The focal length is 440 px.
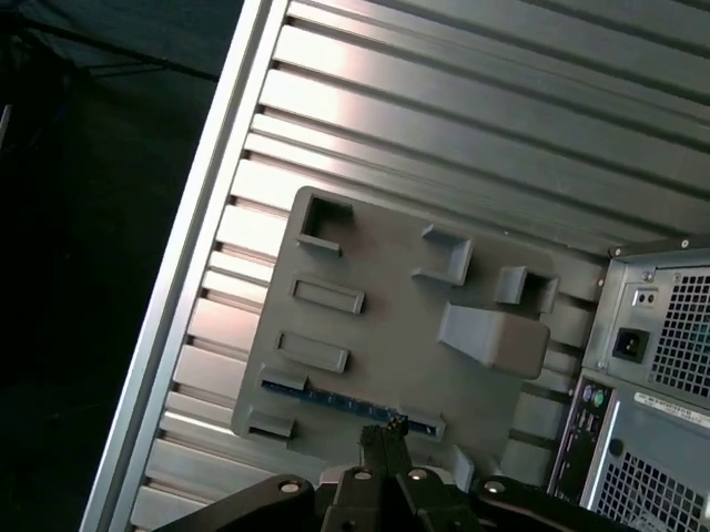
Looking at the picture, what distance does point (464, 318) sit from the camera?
0.958ft

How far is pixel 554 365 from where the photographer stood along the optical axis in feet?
1.19

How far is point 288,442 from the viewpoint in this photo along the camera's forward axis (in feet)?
1.15

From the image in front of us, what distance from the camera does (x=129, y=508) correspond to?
35.1cm

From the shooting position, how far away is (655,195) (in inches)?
14.48

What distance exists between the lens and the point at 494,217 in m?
0.36

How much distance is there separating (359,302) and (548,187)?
186 mm

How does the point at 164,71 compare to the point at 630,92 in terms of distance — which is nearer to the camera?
the point at 630,92

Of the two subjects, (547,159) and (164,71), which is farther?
(164,71)

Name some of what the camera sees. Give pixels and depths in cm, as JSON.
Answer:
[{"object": "grey holder plate", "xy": [383, 294], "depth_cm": 35.4}]

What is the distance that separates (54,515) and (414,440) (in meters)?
1.27

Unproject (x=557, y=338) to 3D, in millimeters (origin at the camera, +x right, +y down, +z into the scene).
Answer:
(169, 55, 363)

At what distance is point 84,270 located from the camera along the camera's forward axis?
3.846ft

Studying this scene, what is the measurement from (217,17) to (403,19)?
41.75 inches

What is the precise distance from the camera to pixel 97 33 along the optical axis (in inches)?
47.70

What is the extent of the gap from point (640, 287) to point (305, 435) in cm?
28.4

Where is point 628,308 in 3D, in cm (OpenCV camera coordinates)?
(21.4, 2.9, 33.9)

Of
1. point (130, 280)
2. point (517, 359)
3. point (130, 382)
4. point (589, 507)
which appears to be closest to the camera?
point (517, 359)
